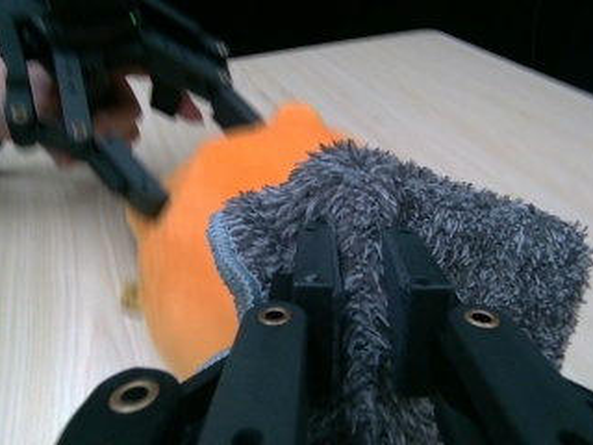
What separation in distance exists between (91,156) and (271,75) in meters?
0.36

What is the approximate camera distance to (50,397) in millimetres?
196

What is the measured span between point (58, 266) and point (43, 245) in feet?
0.09

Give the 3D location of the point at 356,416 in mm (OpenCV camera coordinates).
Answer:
(12, 37, 76)

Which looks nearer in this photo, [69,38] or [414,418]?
[414,418]

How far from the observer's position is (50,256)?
268 mm

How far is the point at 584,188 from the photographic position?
1.031ft

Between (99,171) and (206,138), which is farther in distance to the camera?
(206,138)

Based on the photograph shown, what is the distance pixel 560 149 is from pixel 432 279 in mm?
373

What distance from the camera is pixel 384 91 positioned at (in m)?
0.46

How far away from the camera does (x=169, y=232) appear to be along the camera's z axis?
16.3 cm

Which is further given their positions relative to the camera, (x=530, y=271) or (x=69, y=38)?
(x=69, y=38)

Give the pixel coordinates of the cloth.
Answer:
(488, 241)

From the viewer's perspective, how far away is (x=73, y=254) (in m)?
0.27

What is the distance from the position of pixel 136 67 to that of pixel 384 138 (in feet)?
0.76

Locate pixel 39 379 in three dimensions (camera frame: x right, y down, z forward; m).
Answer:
(-0.126, 0.077, 0.203)

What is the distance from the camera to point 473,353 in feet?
0.19

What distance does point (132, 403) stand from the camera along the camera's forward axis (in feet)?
0.18
